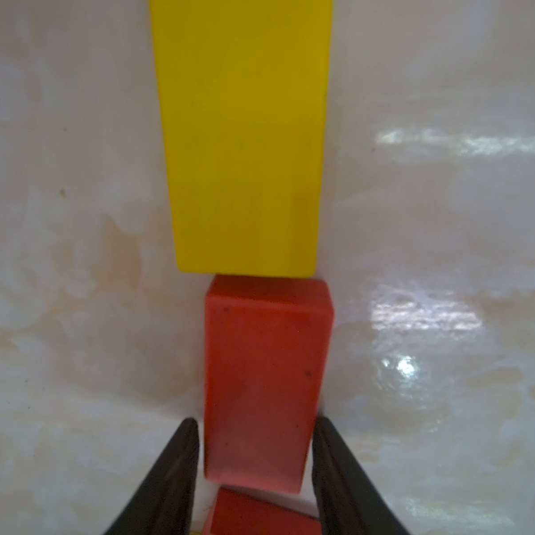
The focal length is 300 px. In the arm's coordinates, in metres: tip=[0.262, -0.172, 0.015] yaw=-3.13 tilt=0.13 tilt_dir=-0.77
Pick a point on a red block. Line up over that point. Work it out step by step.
Red block: pixel (265, 370)
Spot straight below the gripper: (258, 431)
Gap right in the image ≈ 0.003 m
Gap up in the image ≈ 0.032 m
Image right, in the arm's axes = (cos(yaw), sin(yaw)) = (cos(-3.13), sin(-3.13)) = (-1.000, -0.012)
Image up, in the arm's axes = (-sin(yaw), cos(yaw)) = (0.012, -1.000)
Move = gap right × image right + gap up × image up = 0.003 × (-1.000, -0.012) + 0.032 × (0.012, -1.000) = (-0.003, -0.032) m
Goal = tip + move = (0.262, -0.172) + (-0.003, -0.032) = (0.259, -0.204) m
Length of the move = √((-0.003)² + (-0.032)²) = 0.032 m
Lined up before moving (within 0.02 m)? 0.032 ≥ 0.02, so no
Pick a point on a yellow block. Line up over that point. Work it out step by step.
Yellow block: pixel (242, 138)
Spot straight below the gripper: (258, 431)
Gap right in the image ≈ -0.002 m
Gap up in the image ≈ 0.082 m
Image right, in the arm's axes = (cos(yaw), sin(yaw)) = (cos(-3.13), sin(-3.13)) = (-1.000, -0.012)
Image up, in the arm's axes = (-sin(yaw), cos(yaw)) = (0.012, -1.000)
Move = gap right × image right + gap up × image up = -0.002 × (-1.000, -0.012) + 0.082 × (0.012, -1.000) = (0.003, -0.082) m
Goal = tip + move = (0.262, -0.172) + (0.003, -0.082) = (0.265, -0.254) m
Length of the move = √(0.003² + (-0.082)²) = 0.082 m
Lined up before moving (within 0.02 m)? 0.082 ≥ 0.02, so no
